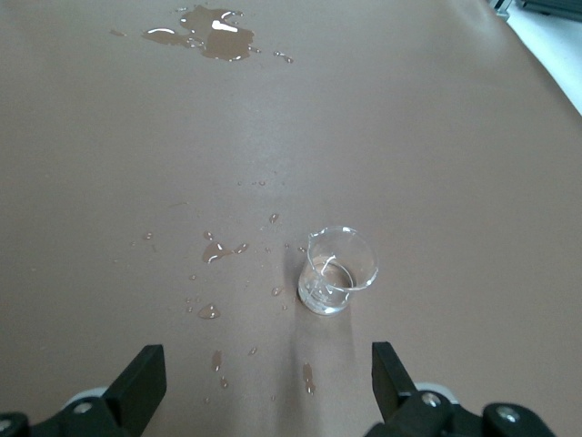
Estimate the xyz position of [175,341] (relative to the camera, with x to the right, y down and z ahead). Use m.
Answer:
(-0.084, 0.087, 0.250)

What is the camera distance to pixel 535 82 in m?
0.51

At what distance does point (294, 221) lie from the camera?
1.047 feet

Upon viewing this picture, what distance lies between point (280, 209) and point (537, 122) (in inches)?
14.88

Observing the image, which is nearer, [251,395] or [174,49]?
[251,395]

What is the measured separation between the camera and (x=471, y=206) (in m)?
0.36

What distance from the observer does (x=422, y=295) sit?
298 mm

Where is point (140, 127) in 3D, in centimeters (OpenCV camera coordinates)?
(-15.3, -9.2, 35.2)

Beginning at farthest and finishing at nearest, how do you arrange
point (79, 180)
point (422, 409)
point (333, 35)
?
point (333, 35) → point (79, 180) → point (422, 409)

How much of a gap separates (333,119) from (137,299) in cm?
27.5

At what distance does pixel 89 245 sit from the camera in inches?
10.94

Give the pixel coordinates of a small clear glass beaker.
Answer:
[335, 271]

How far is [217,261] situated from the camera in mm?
287

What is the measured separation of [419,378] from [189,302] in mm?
182

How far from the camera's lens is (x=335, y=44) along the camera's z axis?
0.49 m

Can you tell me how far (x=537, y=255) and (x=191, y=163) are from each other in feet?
1.14

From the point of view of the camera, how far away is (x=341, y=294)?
27.1cm

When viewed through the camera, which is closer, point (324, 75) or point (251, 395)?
point (251, 395)
